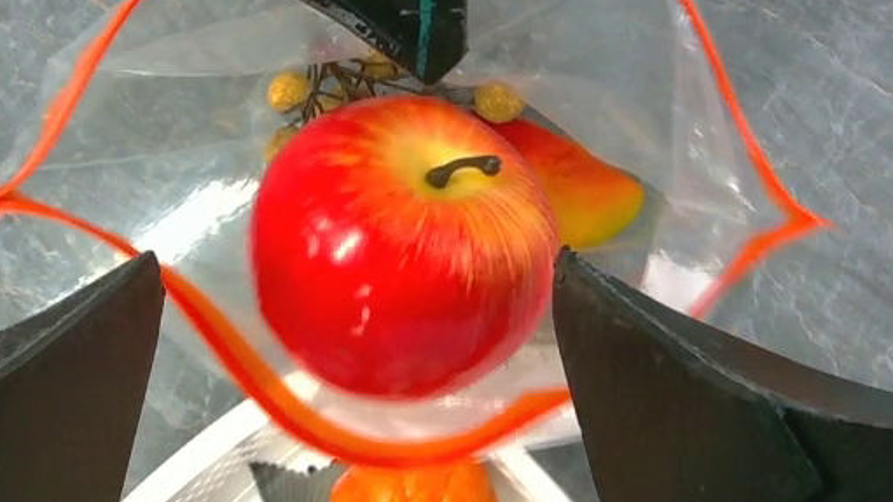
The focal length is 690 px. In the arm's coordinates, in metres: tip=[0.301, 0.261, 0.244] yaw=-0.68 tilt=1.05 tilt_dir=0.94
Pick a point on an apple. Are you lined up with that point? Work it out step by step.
Apple: pixel (397, 244)
Where the gripper would land if it went straight down: (361, 276)
Offset right in the picture: about 0.008 m
Offset up in the picture: about 0.008 m
Picture right, in the arm's axes = (cos(yaw), sin(yaw)) = (cos(-0.68), sin(-0.68)) = (0.778, -0.629)
Picture up, in the arm's axes = (-sin(yaw), cos(yaw)) = (0.629, 0.778)
Move = offset right * picture right + offset up * picture up = 0.008 * (0.778, -0.629) + 0.008 * (0.629, 0.778) = (0.011, 0.001) m
Target = tip + move = (0.301, 0.261) + (0.011, 0.001) = (0.312, 0.262) m
Distance to move = sqrt(0.011^2 + 0.001^2) = 0.011 m
Lined up (within 0.02 m)? 0.011 < 0.02, so yes
